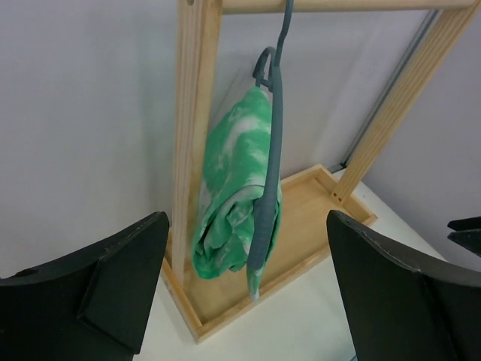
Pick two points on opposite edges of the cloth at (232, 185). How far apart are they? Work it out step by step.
True size ≈ 27.7 cm
Opposite edges: (220, 275), (244, 96)
Size in pixels = √((244 - 220)² + (275 - 96)²) = 181 px
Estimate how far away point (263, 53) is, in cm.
50.0
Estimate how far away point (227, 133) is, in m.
0.430
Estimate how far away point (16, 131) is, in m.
0.367
